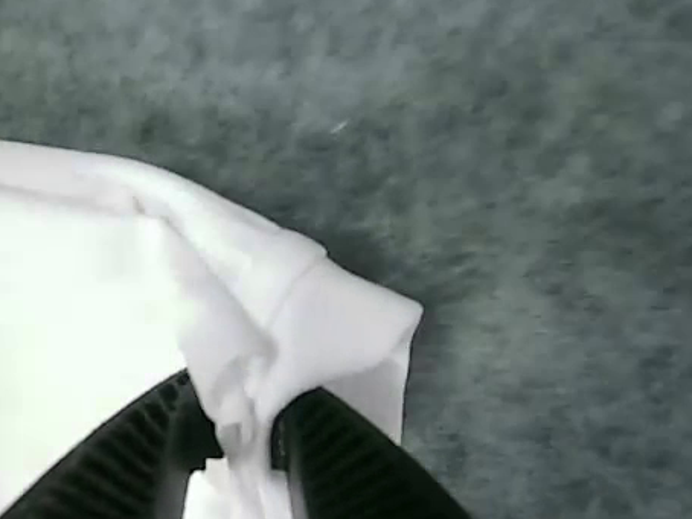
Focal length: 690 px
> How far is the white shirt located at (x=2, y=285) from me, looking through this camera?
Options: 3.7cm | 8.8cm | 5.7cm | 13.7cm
13.7cm
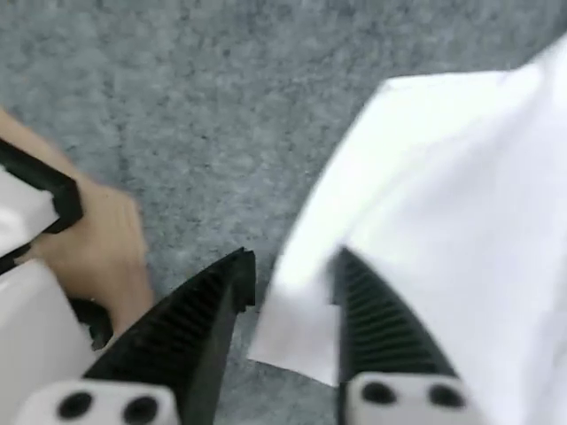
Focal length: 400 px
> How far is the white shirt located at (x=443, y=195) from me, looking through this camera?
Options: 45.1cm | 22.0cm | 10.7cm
10.7cm
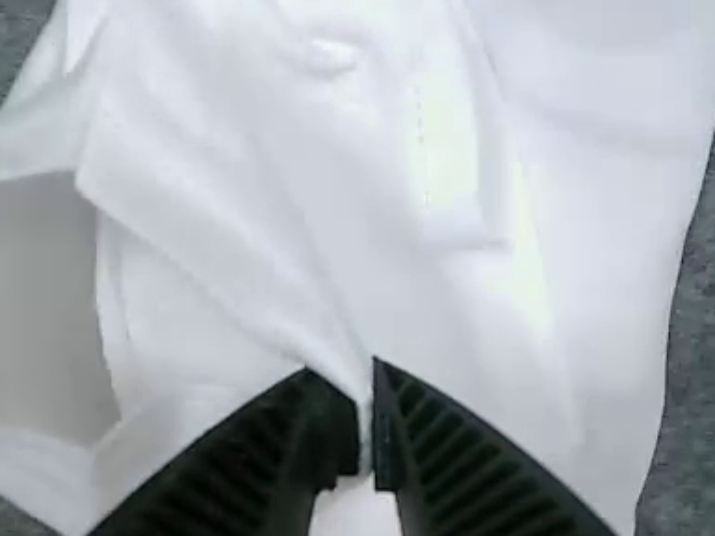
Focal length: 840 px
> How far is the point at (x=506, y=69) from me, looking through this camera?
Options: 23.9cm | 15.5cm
15.5cm
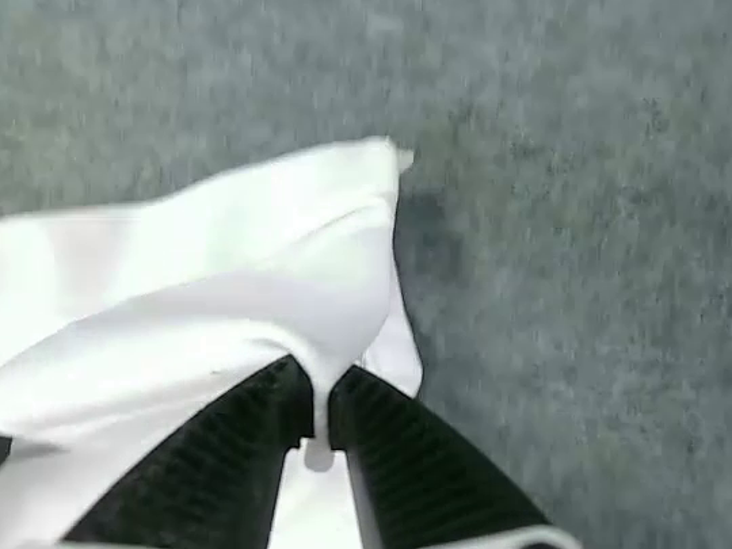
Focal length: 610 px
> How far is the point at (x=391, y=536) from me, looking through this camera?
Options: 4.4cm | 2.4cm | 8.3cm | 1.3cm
8.3cm
